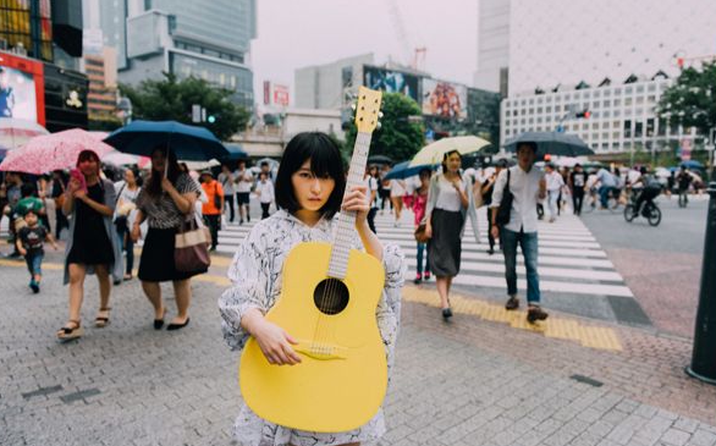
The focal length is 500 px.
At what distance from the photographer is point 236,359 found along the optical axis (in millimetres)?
4304

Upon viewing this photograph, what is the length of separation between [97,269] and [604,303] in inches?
242

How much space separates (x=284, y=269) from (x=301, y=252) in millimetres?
80

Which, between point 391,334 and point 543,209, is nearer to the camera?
point 391,334

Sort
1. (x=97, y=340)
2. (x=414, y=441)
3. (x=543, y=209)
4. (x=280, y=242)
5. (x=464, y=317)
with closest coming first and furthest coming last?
(x=280, y=242)
(x=414, y=441)
(x=97, y=340)
(x=464, y=317)
(x=543, y=209)

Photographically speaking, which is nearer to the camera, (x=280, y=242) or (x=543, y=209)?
(x=280, y=242)

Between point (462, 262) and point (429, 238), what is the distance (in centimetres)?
390

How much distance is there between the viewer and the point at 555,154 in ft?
19.2

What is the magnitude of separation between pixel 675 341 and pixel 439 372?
263 centimetres

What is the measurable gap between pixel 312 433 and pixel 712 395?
3.50 meters

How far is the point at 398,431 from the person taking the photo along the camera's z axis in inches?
123

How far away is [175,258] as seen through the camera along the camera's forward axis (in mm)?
4961

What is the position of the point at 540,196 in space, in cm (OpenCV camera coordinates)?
(207, -30, 572)

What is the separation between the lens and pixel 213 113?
43.5 meters

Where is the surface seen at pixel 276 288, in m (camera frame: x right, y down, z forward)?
(-0.29, 0.23, 1.76)

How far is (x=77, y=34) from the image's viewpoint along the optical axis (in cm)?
258

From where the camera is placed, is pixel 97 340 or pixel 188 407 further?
pixel 97 340

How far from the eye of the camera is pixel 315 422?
1545 millimetres

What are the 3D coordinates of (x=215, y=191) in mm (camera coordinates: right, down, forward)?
(-2846, -635, 10071)

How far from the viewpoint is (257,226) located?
6.05 ft

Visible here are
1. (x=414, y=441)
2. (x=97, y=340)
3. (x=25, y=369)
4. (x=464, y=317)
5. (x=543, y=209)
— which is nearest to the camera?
(x=414, y=441)

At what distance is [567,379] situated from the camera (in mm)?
3995

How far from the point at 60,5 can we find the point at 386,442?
116 inches
